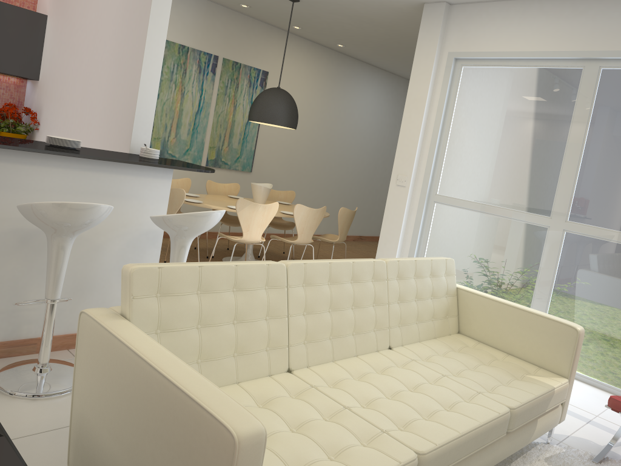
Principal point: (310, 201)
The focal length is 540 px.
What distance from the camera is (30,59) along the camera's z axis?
537cm

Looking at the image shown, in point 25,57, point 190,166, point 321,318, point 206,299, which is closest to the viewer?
point 206,299

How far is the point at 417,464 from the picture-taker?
196cm

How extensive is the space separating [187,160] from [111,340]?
5616 mm

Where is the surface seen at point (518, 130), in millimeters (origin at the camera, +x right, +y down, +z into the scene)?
(1920, -655, 4948)

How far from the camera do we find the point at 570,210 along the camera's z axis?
4586 millimetres

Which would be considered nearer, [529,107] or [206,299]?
[206,299]

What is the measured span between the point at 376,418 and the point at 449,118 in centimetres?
387

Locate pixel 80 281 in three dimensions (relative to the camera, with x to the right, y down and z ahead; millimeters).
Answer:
(-1409, 490, 3295)

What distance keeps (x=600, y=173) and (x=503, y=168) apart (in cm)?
84

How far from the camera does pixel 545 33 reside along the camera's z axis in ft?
15.6

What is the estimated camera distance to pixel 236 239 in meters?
5.42

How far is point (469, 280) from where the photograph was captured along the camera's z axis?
5.20 metres

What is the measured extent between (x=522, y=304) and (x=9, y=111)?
5083 mm

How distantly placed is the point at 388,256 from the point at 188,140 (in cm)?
320

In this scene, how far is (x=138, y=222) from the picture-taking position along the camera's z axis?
3.49m

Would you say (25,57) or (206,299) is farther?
(25,57)

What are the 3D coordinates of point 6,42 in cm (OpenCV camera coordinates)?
(-294, -153, 519)

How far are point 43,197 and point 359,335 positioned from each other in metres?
1.93

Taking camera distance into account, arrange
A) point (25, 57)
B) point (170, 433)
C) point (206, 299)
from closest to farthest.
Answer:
point (170, 433) → point (206, 299) → point (25, 57)

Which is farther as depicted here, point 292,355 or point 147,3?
point 147,3

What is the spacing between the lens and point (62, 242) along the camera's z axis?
2764mm

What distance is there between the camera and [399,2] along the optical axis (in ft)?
18.7
